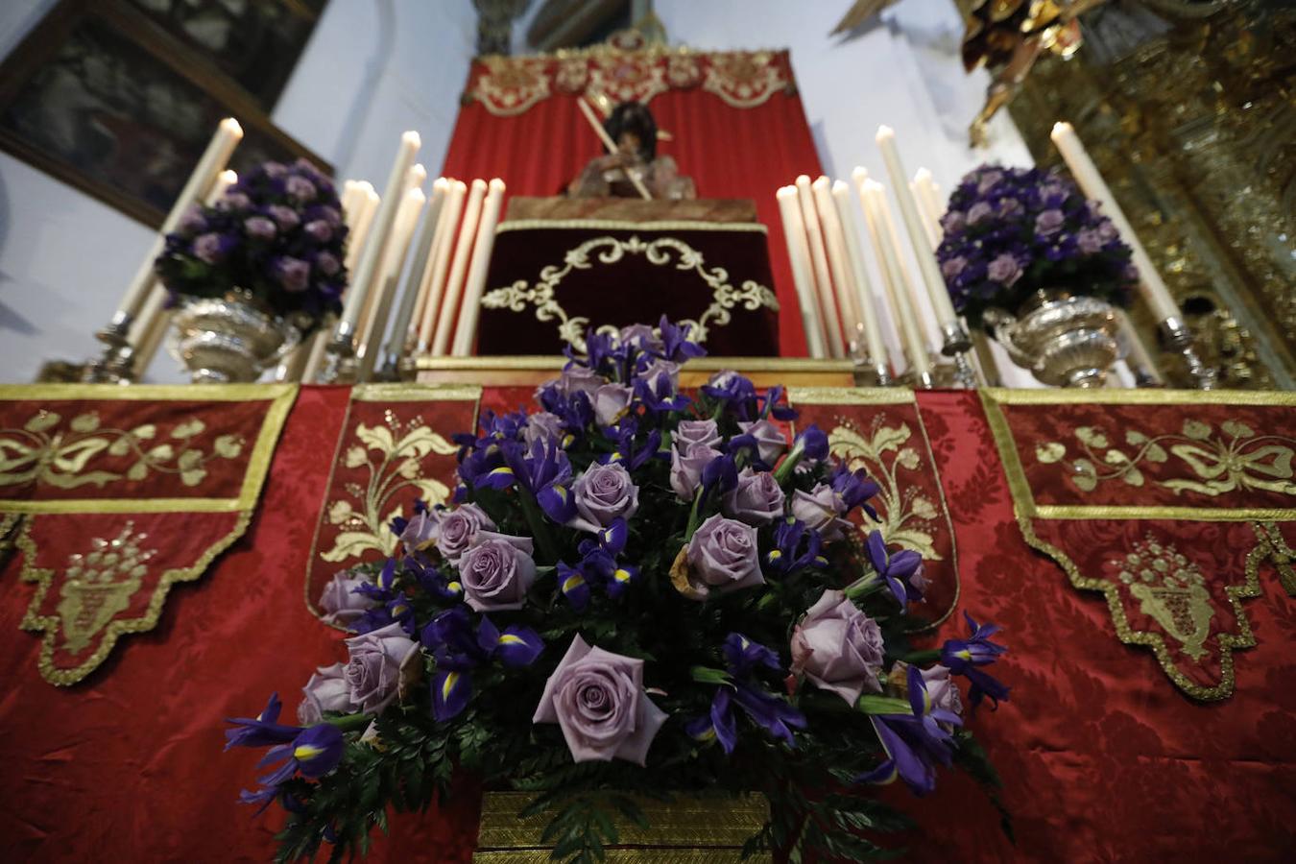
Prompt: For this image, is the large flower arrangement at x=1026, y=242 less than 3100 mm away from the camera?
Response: Yep

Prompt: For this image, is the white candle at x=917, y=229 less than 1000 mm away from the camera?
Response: Nope

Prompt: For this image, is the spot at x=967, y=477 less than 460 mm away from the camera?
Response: Nope

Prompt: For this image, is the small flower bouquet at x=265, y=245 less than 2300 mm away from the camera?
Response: Yep

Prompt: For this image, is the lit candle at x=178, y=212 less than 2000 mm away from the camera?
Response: Yep

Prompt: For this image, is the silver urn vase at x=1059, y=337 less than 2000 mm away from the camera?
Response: Yep

